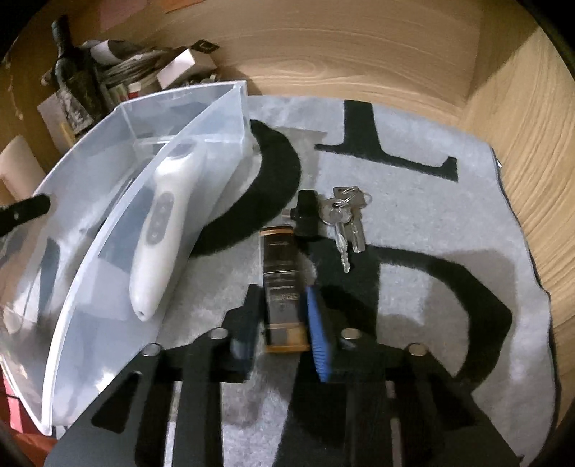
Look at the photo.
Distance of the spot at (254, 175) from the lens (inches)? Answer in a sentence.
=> Measured from the camera, the spot at (254, 175) is 7.5 inches away.
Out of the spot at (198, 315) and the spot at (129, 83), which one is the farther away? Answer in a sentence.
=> As for the spot at (198, 315) and the spot at (129, 83), the farther away is the spot at (129, 83).
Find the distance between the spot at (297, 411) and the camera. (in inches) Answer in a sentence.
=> The spot at (297, 411) has a depth from the camera of 3.5 inches.
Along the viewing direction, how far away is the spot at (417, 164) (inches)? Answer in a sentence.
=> From the lens, the spot at (417, 164) is about 7.7 inches away.
